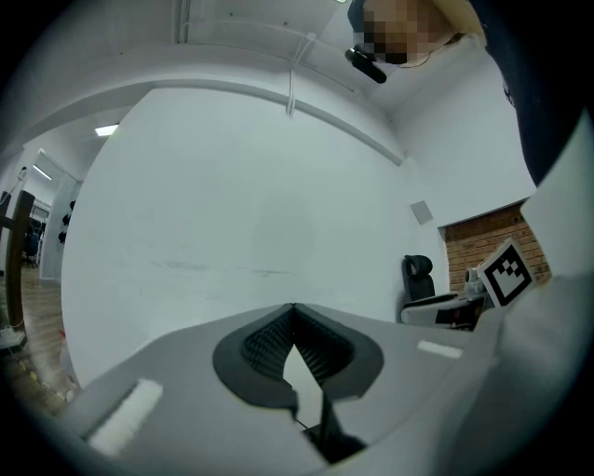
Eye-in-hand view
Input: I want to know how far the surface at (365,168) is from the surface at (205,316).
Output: Best guess: 1.220m.
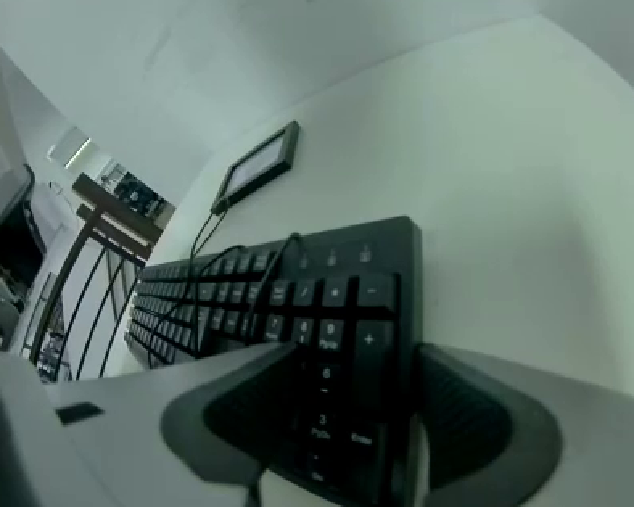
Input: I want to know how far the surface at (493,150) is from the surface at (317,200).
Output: Best guess: 0.156m.
